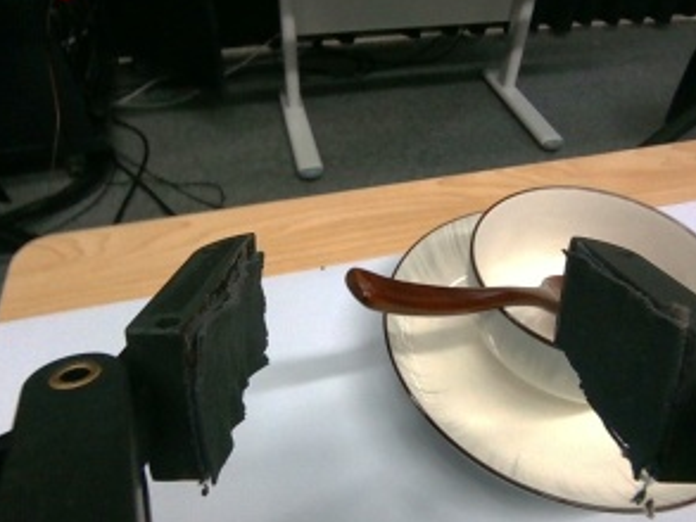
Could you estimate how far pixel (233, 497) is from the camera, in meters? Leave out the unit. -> 0.226
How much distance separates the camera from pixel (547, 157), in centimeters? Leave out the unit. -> 150.7
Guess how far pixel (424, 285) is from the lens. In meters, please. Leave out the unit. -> 0.184
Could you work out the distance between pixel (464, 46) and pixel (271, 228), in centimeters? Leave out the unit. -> 194.0
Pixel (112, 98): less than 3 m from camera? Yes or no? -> Yes.
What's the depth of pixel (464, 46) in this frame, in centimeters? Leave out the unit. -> 204.7
